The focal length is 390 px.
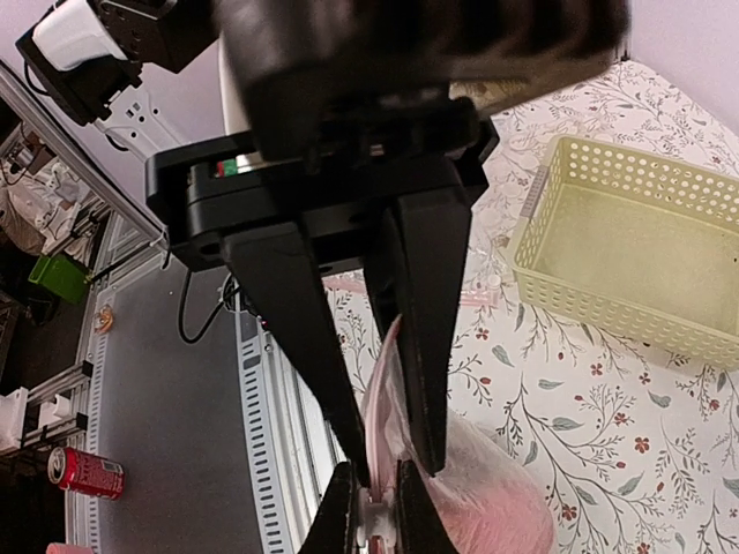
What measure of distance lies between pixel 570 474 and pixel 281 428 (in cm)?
32.6

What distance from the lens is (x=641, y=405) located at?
31.4 centimetres

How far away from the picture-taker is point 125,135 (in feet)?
1.089

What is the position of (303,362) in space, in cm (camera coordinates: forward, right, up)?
(9.5, -1.7, -2.2)

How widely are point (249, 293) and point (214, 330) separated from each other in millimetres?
525

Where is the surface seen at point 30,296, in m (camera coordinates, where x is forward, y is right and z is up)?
(2.335, -2.722, -0.168)

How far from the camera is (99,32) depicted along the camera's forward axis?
0.173 meters

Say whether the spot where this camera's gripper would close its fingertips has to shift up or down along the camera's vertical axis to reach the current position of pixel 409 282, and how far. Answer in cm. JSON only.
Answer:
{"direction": "up", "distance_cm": 5.1}

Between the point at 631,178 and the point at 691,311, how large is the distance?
17.8 cm

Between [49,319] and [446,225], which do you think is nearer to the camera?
[446,225]

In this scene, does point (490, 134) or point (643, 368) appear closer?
point (490, 134)

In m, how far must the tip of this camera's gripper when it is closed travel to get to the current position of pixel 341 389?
0.025

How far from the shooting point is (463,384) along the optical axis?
39.8 centimetres

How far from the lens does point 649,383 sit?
1.054 ft

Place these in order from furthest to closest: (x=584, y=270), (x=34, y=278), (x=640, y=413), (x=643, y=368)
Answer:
1. (x=34, y=278)
2. (x=584, y=270)
3. (x=643, y=368)
4. (x=640, y=413)

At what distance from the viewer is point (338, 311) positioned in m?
0.504

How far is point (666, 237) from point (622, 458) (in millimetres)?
270

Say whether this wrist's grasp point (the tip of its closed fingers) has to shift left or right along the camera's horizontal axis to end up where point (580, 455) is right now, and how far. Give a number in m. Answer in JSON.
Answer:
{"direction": "right", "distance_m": 0.200}

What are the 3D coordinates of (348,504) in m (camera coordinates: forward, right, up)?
(0.071, -0.005, -0.047)

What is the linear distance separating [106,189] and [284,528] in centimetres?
61.3

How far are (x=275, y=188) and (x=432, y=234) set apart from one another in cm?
3.9

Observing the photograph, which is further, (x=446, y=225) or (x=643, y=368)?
(x=643, y=368)

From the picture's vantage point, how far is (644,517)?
256mm

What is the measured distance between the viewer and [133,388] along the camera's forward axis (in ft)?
1.849

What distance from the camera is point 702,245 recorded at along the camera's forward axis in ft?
1.191

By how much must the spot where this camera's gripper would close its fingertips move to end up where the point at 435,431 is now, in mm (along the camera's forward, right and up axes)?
(9, 17, 9)

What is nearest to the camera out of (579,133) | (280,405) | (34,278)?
(280,405)
